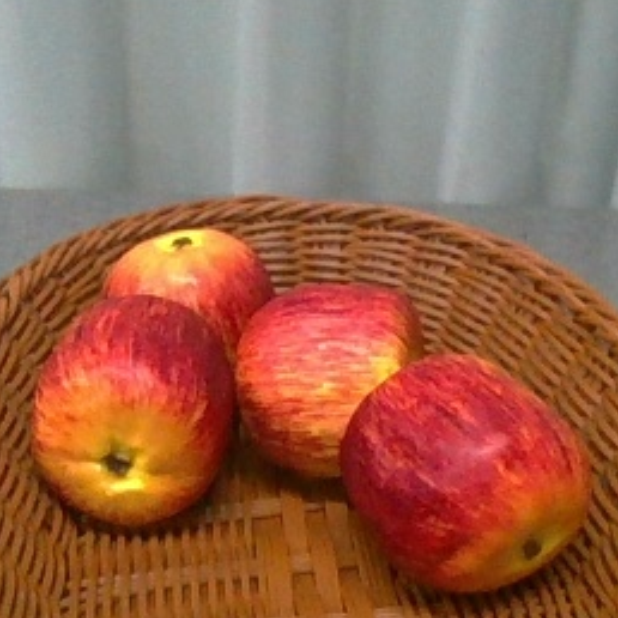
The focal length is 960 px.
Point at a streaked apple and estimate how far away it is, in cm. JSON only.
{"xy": [465, 473], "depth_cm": 26.3}
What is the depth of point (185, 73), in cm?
64.9
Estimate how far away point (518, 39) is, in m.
0.619
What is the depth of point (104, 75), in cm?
64.7
